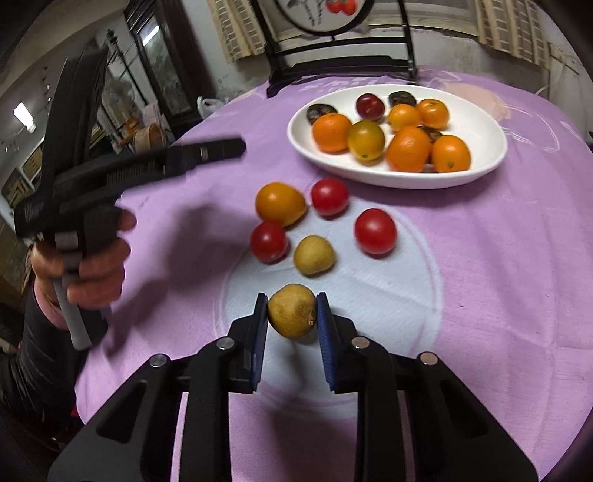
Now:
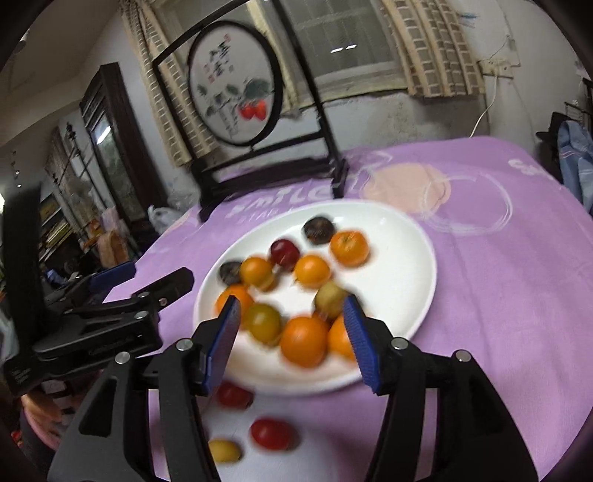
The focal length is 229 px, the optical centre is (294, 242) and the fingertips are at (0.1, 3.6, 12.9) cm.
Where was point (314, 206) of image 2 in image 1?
[396, 85]
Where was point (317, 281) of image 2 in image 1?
[408, 125]
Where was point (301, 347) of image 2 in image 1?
[406, 154]
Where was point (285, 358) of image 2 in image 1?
[392, 161]
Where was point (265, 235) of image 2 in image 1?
[350, 96]
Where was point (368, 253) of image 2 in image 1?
[447, 123]
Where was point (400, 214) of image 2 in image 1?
[476, 106]
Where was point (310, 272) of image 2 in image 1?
[403, 116]
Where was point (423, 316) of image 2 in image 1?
[496, 164]
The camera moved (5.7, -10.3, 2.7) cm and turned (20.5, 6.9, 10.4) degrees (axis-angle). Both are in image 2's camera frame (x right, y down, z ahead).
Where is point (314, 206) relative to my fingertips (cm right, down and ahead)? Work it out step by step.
Match in image 1: (396, 85)
Lens distortion: too large to triangulate
Depth by eye ≈ 32.2 cm
Right of the camera ≈ 2.9 cm
Down from the camera ≈ -5.2 cm
From the fingertips = (right, down, depth) − fingertips = (2.9, -5.2, 32.2) − (0.1, 3.6, 12.9) = (2.8, -8.8, 19.3) cm
Between the fingers? no
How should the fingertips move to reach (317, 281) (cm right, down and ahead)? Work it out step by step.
Match in image 1: (408, 125)
Lens distortion: too large to triangulate
Depth by eye ≈ 22.2 cm
Right of the camera = (x − centre x) × depth ÷ focal length = (317 − 294) × 22.2 ÷ 229 = 2.2 cm
Down from the camera = (y − centre y) × depth ÷ focal length = (281 − 242) × 22.2 ÷ 229 = 3.8 cm
From the fingertips = (right, down, depth) − fingertips = (2.2, 3.8, 22.2) − (0.1, 3.6, 12.9) = (2.1, 0.2, 9.3) cm
Between the fingers? no
